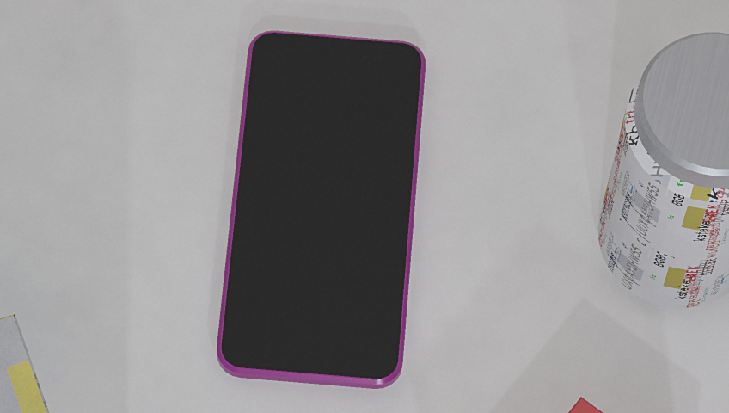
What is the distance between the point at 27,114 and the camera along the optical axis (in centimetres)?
126.8

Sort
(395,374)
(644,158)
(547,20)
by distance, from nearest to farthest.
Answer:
1. (644,158)
2. (395,374)
3. (547,20)

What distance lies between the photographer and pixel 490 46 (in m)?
1.287

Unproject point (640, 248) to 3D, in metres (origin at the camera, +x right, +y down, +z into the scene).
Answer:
(0.112, 0.017, 1.195)

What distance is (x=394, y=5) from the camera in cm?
129.5

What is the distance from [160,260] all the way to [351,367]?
0.095 m

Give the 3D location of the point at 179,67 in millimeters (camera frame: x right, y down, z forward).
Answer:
(-80, -60, 1279)

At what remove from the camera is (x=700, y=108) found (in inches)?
44.47

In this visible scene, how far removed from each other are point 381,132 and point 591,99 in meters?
0.094

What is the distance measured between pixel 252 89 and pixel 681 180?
21.9 centimetres

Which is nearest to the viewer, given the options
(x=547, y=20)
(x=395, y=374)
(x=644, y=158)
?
(x=644, y=158)

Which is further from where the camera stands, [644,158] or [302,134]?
[302,134]

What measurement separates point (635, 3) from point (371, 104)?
0.129m

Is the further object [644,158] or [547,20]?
[547,20]

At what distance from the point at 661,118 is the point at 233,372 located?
0.704 ft

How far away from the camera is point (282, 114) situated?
4.140ft

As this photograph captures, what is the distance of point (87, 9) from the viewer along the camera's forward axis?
1.290 metres

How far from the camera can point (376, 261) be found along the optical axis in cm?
123.5

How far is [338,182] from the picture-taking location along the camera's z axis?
124.9cm

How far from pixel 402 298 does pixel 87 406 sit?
13.8cm

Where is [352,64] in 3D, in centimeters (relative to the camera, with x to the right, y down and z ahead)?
(-0.5, -6.1, 127.3)

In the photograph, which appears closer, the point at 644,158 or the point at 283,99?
the point at 644,158

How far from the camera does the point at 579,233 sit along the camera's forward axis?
1.252m
